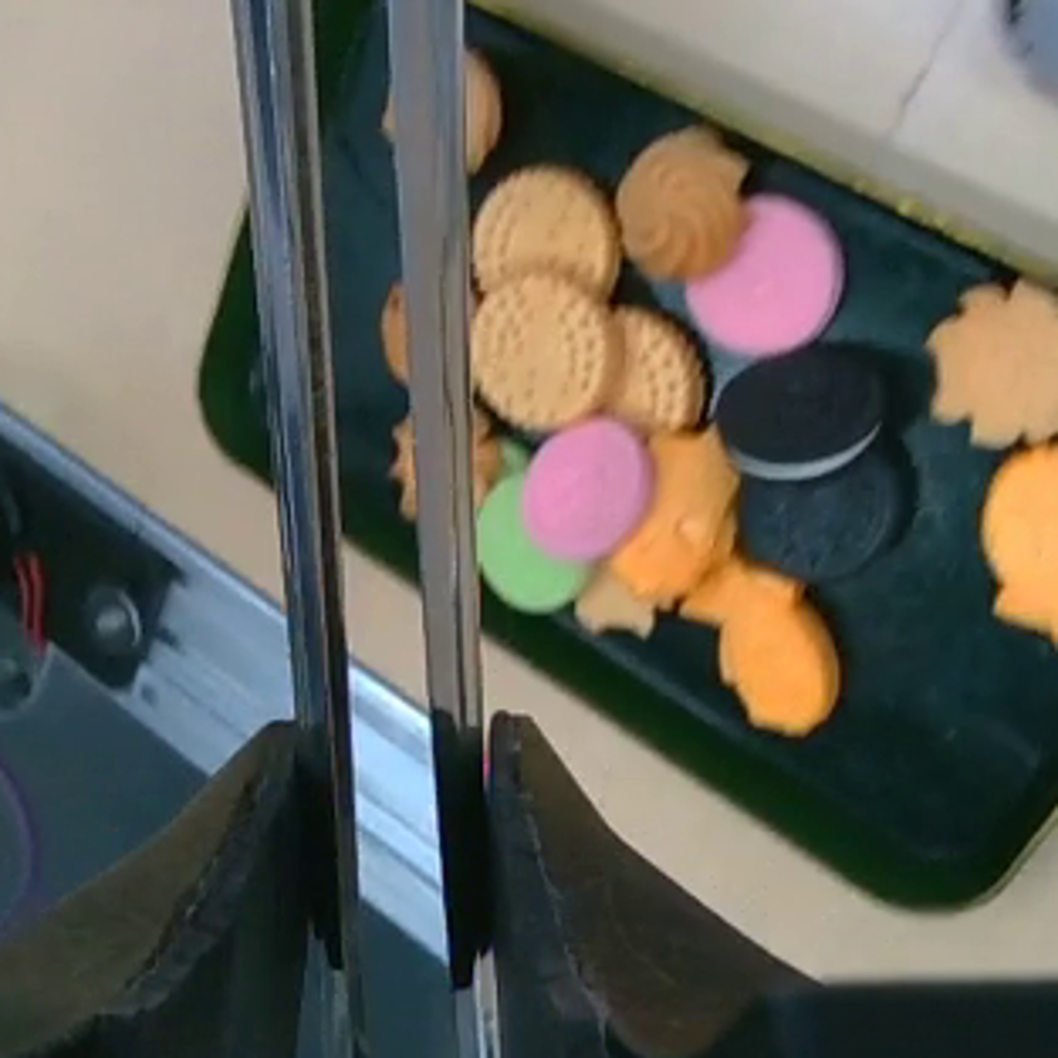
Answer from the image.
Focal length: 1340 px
The location of the orange cookie near (x=681, y=197): how do I move the black tray near (x=965, y=731) there, using the camera's left/right, up/down and forward/back?
=> Left: 0.086 m, up: 0.152 m, back: 0.016 m.
Hey, can you tell me if the orange cookie is narrower than 0.05 m? (Y/N)
=> Y.
